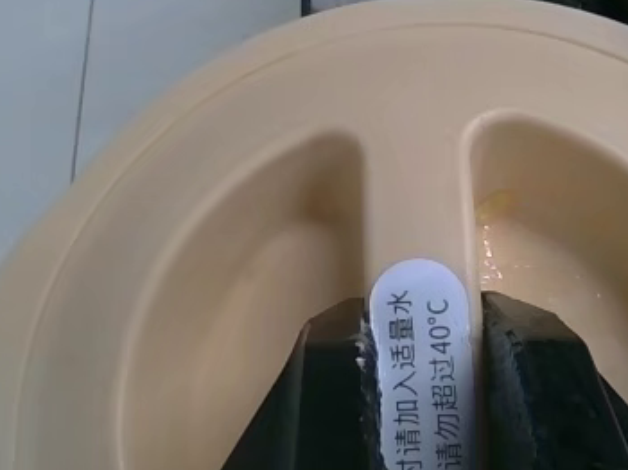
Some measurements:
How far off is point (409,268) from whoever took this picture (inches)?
3.7
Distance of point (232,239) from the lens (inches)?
4.5
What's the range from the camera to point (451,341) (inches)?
3.5
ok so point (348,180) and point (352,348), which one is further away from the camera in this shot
point (348,180)
